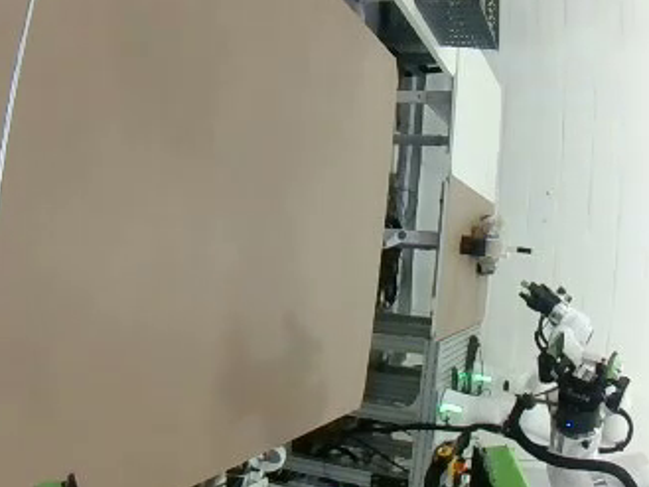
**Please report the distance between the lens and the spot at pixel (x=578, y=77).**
14.8 feet

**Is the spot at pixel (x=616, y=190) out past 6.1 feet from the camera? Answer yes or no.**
Yes

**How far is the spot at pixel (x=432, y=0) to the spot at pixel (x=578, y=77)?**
11.3 feet

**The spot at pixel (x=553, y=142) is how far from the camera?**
14.9 feet

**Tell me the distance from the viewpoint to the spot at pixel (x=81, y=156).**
1.6 feet

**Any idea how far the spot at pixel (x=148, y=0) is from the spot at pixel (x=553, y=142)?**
14.3 feet

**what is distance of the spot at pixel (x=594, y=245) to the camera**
14.4 feet

